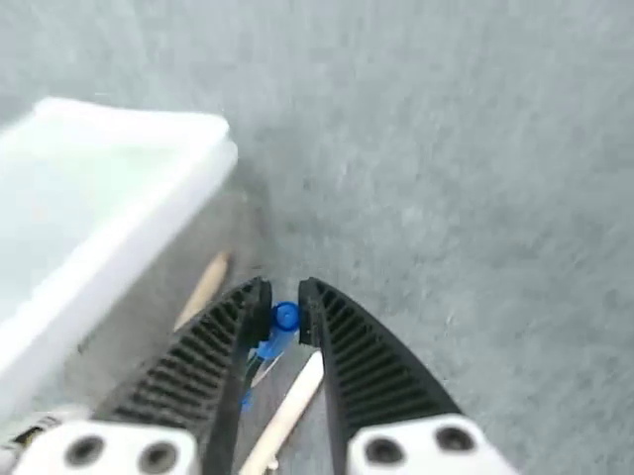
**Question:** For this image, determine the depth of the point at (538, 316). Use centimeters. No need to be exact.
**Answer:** roughly 25 cm

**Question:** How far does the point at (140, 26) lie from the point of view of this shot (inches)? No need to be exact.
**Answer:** roughly 10 in

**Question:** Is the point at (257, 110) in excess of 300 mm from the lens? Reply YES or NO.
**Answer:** NO

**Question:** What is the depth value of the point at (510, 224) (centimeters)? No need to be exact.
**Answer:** roughly 25 cm

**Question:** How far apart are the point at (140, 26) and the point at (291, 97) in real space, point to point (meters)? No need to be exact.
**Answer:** roughly 0.10 m

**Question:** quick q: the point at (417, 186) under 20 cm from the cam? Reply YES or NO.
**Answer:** NO

